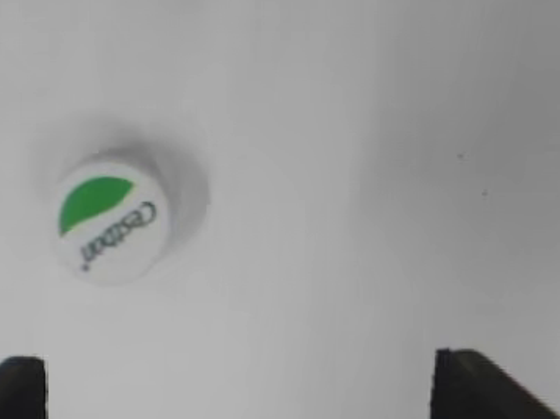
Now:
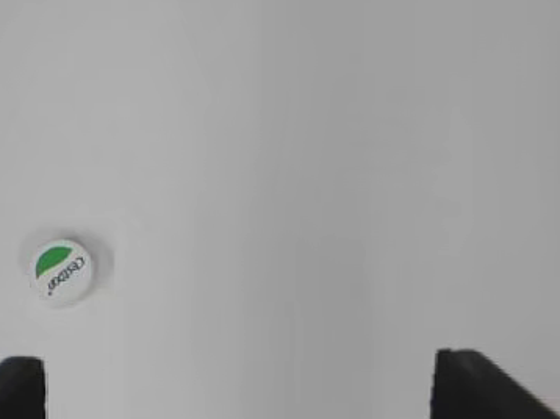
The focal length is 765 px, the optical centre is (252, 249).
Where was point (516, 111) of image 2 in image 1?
out of view
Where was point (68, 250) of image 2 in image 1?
[125, 186]
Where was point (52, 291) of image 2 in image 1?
[90, 264]
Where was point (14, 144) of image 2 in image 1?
out of view
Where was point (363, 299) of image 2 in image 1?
out of view
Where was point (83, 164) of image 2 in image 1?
out of view
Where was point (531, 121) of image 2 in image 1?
out of view
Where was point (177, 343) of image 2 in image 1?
[316, 362]
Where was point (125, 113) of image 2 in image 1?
out of view
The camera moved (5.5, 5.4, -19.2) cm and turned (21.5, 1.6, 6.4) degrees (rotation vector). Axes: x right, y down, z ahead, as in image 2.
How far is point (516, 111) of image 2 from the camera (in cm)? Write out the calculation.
Match in image 1: out of view, so can't triangulate
Depth ≈ 39.1 cm
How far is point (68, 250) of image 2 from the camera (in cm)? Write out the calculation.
Match in image 1: (125, 186)
Lens distortion: small
With the camera's turn undone = (125, 186) rotated by (-21.5, -1.6, -6.4) degrees = (107, 497)
Parallax in y = 497 - 250 = 247 px
Pixels from centre = 497 - 249 = 248 px
Depth = (focal length × move down - pixels from centre × move ahead) / parallax = (765 × 5.4 - 248 × (-19.2)) / 247 = (4131 - (-4761.6)) / 247 = 8892.6 / 247 = 36.0 cm
